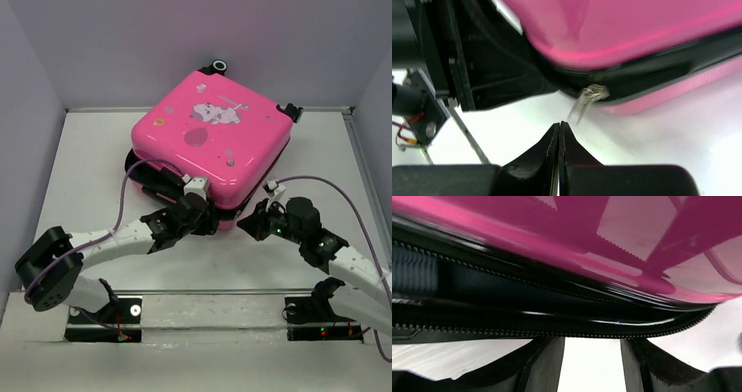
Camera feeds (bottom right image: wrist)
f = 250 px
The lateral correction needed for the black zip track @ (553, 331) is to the left.
